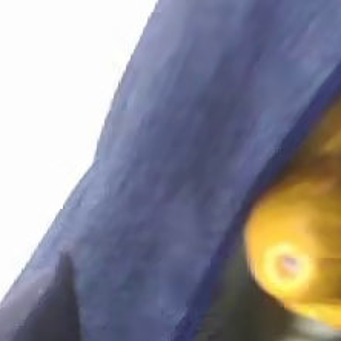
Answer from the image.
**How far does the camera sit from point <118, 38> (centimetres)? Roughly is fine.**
39

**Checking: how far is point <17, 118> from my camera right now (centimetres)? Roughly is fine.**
41

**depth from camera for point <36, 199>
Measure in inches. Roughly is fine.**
16

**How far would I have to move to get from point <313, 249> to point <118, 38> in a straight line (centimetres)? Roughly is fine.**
24

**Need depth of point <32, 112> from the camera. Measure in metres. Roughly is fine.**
0.41

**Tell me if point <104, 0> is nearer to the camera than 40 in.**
Yes.

